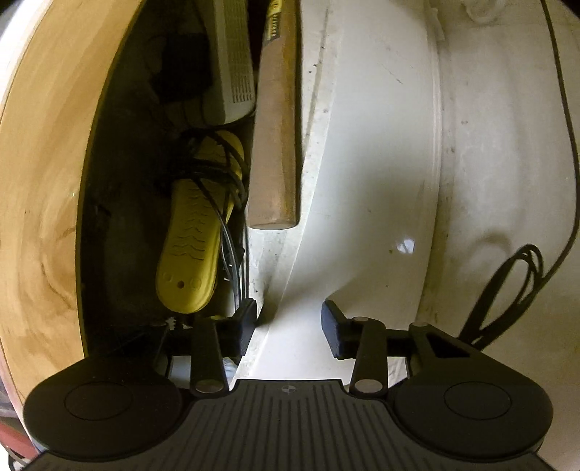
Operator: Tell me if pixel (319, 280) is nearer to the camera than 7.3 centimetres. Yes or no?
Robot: No
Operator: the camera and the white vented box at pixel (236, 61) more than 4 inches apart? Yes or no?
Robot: Yes
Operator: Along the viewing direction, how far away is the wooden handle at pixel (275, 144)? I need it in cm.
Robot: 14.6 centimetres
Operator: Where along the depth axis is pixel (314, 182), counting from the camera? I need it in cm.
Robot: 14.5 centimetres
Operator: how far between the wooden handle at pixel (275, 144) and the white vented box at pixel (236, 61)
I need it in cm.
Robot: 11.0 centimetres
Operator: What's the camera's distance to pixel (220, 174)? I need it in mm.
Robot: 187 millimetres
